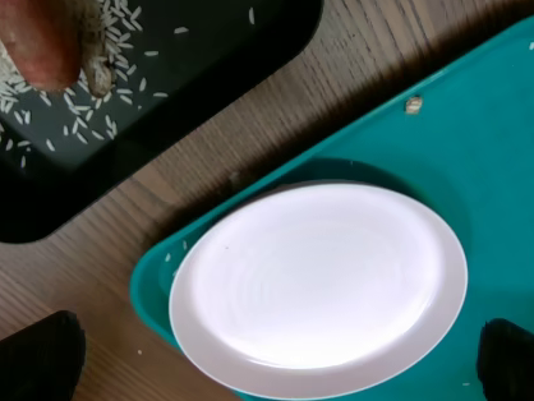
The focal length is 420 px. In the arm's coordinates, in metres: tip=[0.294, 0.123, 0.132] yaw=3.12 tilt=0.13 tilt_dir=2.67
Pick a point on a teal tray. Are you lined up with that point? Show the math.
Teal tray: pixel (489, 156)
Going straight down, the gripper lands at: (249, 119)
Error right in the picture ≈ 0.139 m
Error up in the picture ≈ -0.025 m
Picture right, in the arm's axes = (cos(yaw), sin(yaw)) = (cos(3.12), sin(3.12)) = (-1.000, 0.022)
Picture up, in the arm's axes = (-sin(yaw), cos(yaw)) = (-0.022, -1.000)
Move = error right × picture right + error up × picture up = 0.139 × (-1.000, 0.022) + (-0.025) × (-0.022, -1.000) = (-0.138, 0.028) m
Goal = tip + move = (0.294, 0.123) + (-0.138, 0.028) = (0.156, 0.151) m
Length of the move = √((-0.138)² + 0.028²) = 0.141 m
Lined up (within 0.02 m)? 0.141 ≥ 0.02, so no
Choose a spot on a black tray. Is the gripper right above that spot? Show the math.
Black tray: pixel (9, 201)
Going straight down, the gripper lands at: (249, 119)
Error right in the picture ≈ -0.121 m
Error up in the picture ≈ -0.033 m
Picture right, in the arm's axes = (cos(yaw), sin(yaw)) = (cos(3.12), sin(3.12)) = (-1.000, 0.022)
Picture up, in the arm's axes = (-sin(yaw), cos(yaw)) = (-0.022, -1.000)
Move = error right × picture right + error up × picture up = -0.121 × (-1.000, 0.022) + (-0.033) × (-0.022, -1.000) = (0.122, 0.030) m
Goal = tip + move = (0.294, 0.123) + (0.122, 0.030) = (0.416, 0.153) m
Length of the move = √(0.122² + 0.030²) = 0.126 m
Lined up (within 0.02 m)? 0.126 ≥ 0.02, so no
